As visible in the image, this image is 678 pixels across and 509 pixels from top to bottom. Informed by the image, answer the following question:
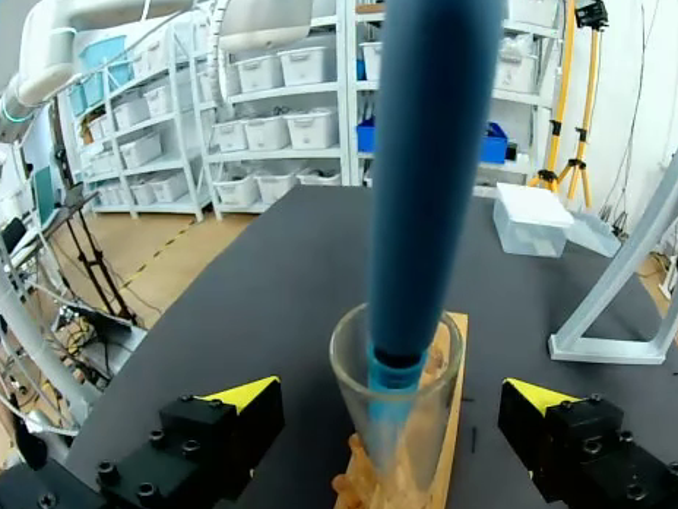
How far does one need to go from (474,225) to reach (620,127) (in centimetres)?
220.7

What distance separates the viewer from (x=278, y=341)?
1.049ft

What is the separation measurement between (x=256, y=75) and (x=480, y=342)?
2058 millimetres

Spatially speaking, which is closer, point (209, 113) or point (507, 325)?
point (507, 325)

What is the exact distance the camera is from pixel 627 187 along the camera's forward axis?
5.269ft

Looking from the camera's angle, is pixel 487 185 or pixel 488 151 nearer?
pixel 488 151

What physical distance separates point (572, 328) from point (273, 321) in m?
0.320

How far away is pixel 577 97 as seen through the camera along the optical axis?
1443mm

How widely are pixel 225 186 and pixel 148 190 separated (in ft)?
4.046

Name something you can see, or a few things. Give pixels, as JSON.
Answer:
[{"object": "tube", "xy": [430, 416]}]

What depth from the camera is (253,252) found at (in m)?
0.478

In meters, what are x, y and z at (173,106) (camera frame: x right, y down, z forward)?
(-1.336, -1.145, 1.954)

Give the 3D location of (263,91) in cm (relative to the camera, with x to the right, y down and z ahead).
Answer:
(-51.7, -103.3, 174.4)

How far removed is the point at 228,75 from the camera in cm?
179.4

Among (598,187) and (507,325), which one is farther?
(598,187)

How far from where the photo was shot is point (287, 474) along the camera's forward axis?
196mm

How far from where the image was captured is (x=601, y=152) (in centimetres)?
158.2

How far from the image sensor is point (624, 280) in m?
0.176
